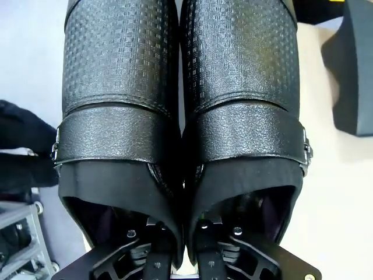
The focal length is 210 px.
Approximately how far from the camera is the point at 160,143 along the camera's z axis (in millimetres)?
98

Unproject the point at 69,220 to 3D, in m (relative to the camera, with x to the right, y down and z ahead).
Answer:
(-0.814, 0.540, 1.248)

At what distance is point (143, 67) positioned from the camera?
97mm

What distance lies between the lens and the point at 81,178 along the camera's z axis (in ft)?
0.289

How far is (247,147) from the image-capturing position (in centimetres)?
9.1

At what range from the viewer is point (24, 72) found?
1208 mm

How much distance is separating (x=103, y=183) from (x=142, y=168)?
0.061 ft

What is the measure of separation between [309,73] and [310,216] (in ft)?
0.864

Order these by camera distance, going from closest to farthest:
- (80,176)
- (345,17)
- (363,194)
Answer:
1. (80,176)
2. (345,17)
3. (363,194)

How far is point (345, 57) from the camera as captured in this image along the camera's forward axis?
267 mm

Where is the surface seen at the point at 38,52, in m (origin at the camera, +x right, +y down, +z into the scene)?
(-1.101, -0.681, 1.201)

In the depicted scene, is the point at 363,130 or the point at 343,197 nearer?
the point at 363,130

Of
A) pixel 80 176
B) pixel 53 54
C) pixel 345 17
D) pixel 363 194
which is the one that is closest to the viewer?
pixel 80 176

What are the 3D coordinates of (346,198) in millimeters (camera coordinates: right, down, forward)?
(323, 111, 327)

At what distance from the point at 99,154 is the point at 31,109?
1.568 m

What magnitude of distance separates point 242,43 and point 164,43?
0.041 metres

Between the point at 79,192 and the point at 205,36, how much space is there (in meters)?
0.099

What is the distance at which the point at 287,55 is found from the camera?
10.0cm

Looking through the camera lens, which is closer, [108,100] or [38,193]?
[108,100]

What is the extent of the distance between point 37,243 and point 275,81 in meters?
1.634

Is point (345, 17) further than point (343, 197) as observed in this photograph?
No

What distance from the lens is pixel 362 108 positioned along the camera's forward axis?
0.847ft

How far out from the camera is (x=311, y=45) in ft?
1.082
